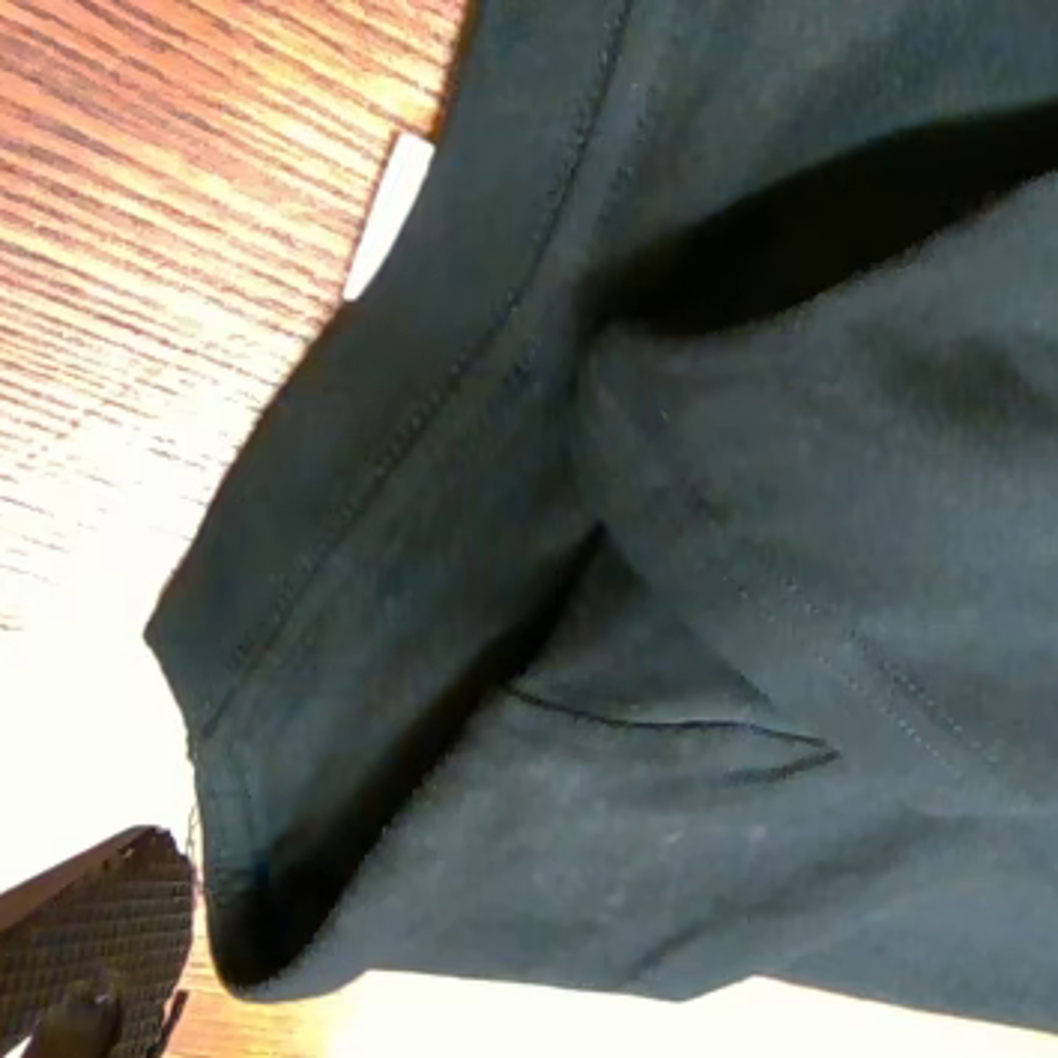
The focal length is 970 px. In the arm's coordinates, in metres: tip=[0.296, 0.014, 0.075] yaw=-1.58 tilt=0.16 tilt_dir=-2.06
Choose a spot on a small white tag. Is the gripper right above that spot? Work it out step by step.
Small white tag: pixel (407, 159)
Where the gripper would land: (587, 511)
Gap right in the picture ≈ -0.023 m
Gap up in the picture ≈ 0.054 m
Picture right, in the arm's axes = (cos(yaw), sin(yaw)) = (cos(-1.58), sin(-1.58)) = (-0.009, -1.000)
Picture up, in the arm's axes = (-sin(yaw), cos(yaw)) = (1.000, -0.009)
Move = gap right × picture right + gap up × picture up = -0.023 × (-0.009, -1.000) + 0.054 × (1.000, -0.009) = (0.054, 0.023) m
Goal = tip + move = (0.296, 0.014) + (0.054, 0.023) = (0.350, 0.037) m
Length of the move = √(0.054² + 0.023²) = 0.059 m
Lined up (within 0.02 m)? 0.059 ≥ 0.02, so no
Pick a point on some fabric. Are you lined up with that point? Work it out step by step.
Fabric: pixel (907, 512)
Where the gripper would land: (587, 511)
Gap right in the picture ≈ 0.051 m
Gap up in the picture ≈ 0.002 m
Picture right, in the arm's axes = (cos(yaw), sin(yaw)) = (cos(-1.58), sin(-1.58)) = (-0.009, -1.000)
Picture up, in the arm's axes = (-sin(yaw), cos(yaw)) = (1.000, -0.009)
Move = gap right × picture right + gap up × picture up = 0.051 × (-0.009, -1.000) + 0.002 × (1.000, -0.009) = (0.002, -0.051) m
Goal = tip + move = (0.296, 0.014) + (0.002, -0.051) = (0.298, -0.037) m
Length of the move = √(0.002² + (-0.051)²) = 0.051 m
Lined up (within 0.02 m)? 0.051 ≥ 0.02, so no
